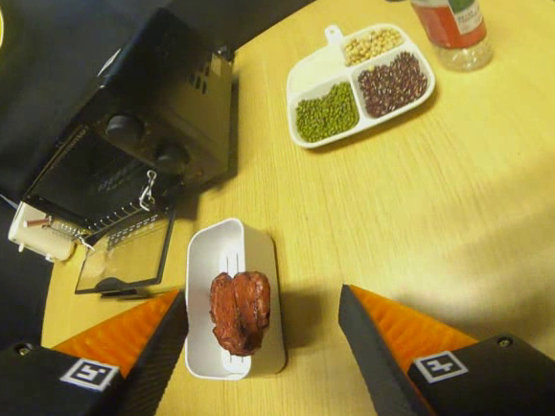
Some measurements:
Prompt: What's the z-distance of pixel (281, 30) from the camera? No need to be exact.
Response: approx. 45 centimeters

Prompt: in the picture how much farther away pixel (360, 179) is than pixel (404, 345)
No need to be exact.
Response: approx. 15 centimeters

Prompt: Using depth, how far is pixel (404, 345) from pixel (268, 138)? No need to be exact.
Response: approx. 30 centimeters

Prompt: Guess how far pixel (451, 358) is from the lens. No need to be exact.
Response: approx. 8 centimeters

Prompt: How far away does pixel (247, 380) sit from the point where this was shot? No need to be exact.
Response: approx. 23 centimeters

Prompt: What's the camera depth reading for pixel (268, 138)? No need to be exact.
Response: approx. 35 centimeters

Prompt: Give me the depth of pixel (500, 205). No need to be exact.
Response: approx. 17 centimeters

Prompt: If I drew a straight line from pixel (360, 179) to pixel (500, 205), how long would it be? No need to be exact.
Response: approx. 12 centimeters

